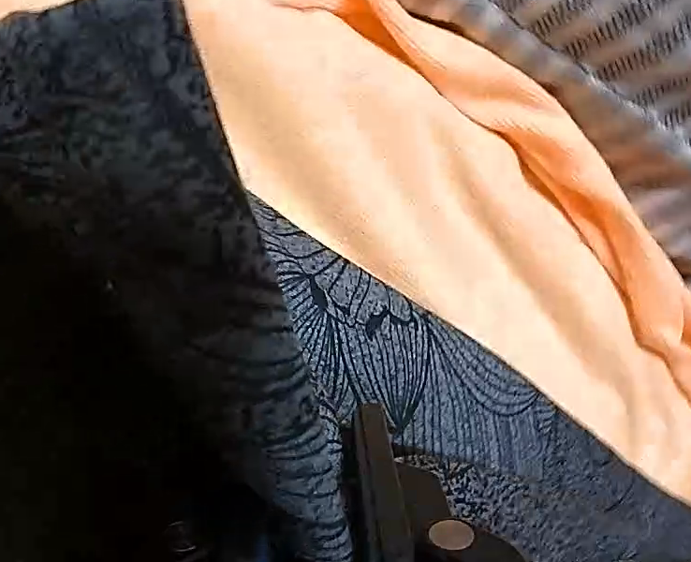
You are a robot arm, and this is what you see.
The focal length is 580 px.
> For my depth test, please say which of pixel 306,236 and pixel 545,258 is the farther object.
pixel 545,258
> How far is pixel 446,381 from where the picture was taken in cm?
approximately 15.4 centimetres
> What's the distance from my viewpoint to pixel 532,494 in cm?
approximately 16.0 centimetres
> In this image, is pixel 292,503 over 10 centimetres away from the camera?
no
